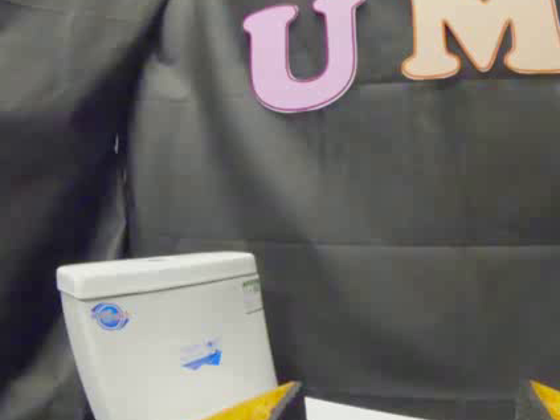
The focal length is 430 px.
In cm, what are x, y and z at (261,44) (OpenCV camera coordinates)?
(-6.8, -43.8, 95.9)

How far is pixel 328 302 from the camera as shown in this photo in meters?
0.89

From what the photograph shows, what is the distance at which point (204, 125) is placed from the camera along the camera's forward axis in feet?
3.39

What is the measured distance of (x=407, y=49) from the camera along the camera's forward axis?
30.65 inches

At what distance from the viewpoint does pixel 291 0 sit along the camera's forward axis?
2.993ft

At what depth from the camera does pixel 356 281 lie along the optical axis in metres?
0.86

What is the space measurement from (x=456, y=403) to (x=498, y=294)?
10.98 inches

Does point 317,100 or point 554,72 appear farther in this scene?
point 317,100

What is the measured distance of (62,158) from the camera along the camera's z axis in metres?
0.87

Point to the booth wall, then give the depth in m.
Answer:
(466, 260), 0.762 m

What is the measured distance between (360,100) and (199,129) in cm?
41.1

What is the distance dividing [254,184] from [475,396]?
698 mm

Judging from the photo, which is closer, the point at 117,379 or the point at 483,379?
the point at 117,379

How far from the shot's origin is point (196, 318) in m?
0.66

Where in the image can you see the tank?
[167, 346]

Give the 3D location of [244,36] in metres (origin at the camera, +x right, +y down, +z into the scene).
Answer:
(-0.115, -0.476, 0.988)

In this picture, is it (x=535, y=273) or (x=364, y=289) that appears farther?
(x=364, y=289)

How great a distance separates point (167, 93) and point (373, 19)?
1.826 ft

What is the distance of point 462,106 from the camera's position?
2.442ft
